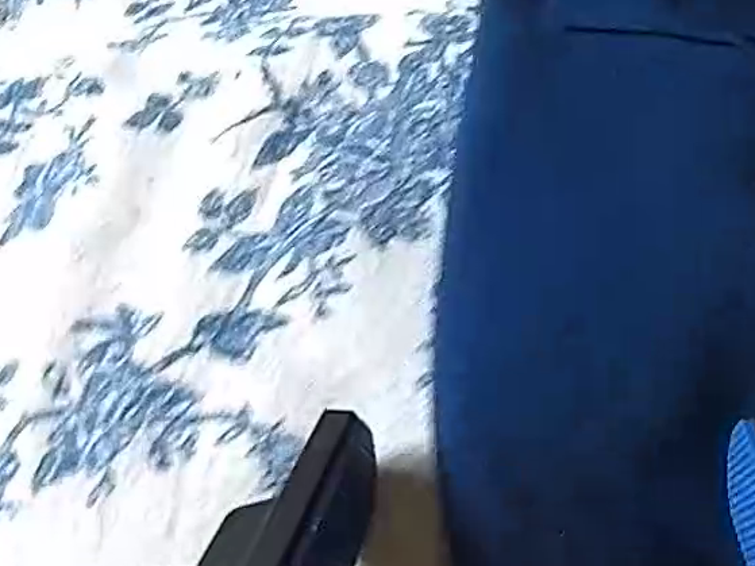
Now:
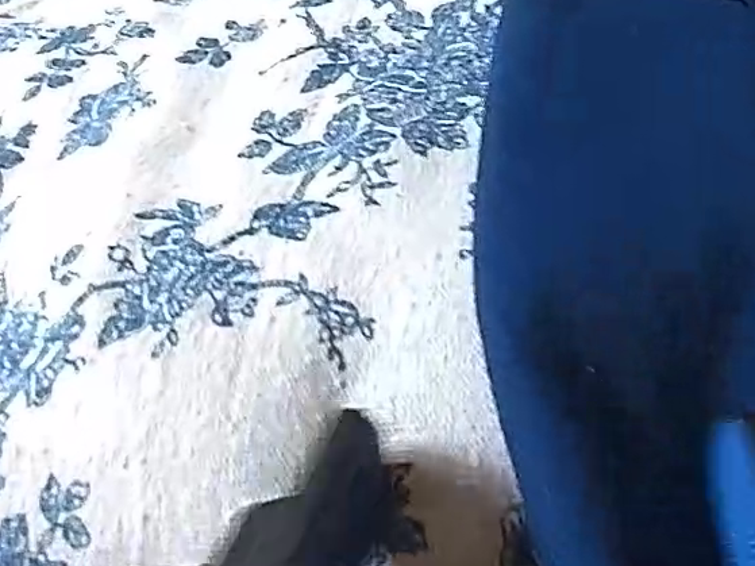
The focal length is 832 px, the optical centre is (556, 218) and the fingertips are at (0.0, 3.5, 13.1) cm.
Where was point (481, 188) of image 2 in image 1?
[444, 292]
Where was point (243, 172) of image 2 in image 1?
[187, 269]
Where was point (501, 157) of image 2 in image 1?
[466, 251]
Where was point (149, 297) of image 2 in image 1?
[84, 432]
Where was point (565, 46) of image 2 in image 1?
[540, 108]
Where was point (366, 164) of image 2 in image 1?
[320, 262]
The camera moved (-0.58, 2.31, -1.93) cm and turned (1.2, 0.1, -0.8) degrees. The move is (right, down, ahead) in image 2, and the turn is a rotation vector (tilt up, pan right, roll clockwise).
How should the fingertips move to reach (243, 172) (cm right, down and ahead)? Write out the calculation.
Same point in image 1: (187, 269)
Lens distortion: significant, but it mostly cancels in the depth
Corrected for the turn = (187, 269) rotated by (-1.2, -0.1, 0.8) degrees = (184, 281)
Parallax in y = 281 - 172 = 109 px
Pixels from centre = 281 - 218 = 63 px
Depth = (focal length × move down - pixels from centre × move ahead) / parallax = (832 × 2.31 - 63 × (-1.93)) / 109 = (1921.92 - (-121.59)) / 109 = 2043.51 / 109 = 18.7 cm
Right of the camera ≈ -7.4 cm
Down from the camera ≈ -1.1 cm
From the fingertips = (right, down, depth) - fingertips = (-7.4, -1.1, 18.7) - (0.0, 3.5, 13.1) = (-7.4, -4.6, 5.6) cm
Is that point where the fingertips would close? no
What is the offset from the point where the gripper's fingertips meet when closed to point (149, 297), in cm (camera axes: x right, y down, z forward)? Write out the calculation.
Same point in image 1: (84, 432)
Lens distortion: too large to triangulate
Depth by eye ≈ 14.4 cm
Right of the camera ≈ -7.7 cm
Down from the camera ≈ 1.5 cm
From the fingertips = (right, down, depth) - fingertips = (-7.7, 1.5, 14.4) - (0.0, 3.5, 13.1) = (-7.7, -2.0, 1.3) cm
Is that point where the fingertips would close? no
